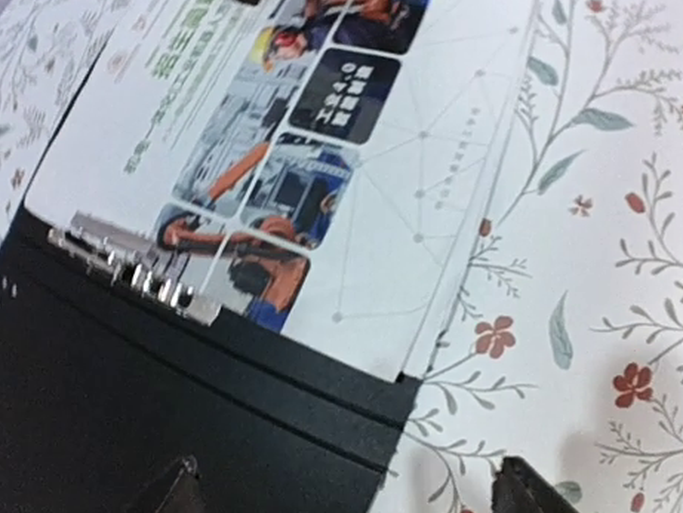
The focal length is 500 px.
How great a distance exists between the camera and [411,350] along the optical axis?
0.207 meters

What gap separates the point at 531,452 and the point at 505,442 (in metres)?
0.011

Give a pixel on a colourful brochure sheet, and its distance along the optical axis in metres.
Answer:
[320, 144], 0.249 metres

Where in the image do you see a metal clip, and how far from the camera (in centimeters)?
(128,266), 26.6 centimeters

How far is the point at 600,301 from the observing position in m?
0.193

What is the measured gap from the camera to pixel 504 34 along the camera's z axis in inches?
9.28

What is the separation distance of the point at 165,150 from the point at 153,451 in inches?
6.65

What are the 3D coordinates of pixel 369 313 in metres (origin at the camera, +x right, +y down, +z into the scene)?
(0.012, 0.025, 0.217)

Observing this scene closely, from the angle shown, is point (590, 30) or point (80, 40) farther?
point (80, 40)

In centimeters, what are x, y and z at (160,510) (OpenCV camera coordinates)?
(-3.0, 4.3, 7.4)

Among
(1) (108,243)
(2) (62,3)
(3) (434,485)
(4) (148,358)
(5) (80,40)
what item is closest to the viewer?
(3) (434,485)

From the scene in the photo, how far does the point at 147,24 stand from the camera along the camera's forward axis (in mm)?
327

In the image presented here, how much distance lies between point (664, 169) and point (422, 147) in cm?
11.6

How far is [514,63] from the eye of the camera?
23.0cm

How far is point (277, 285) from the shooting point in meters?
0.235

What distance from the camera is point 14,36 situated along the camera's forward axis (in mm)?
408

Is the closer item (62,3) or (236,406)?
(236,406)

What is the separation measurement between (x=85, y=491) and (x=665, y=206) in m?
0.329

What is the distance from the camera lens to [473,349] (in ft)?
0.672
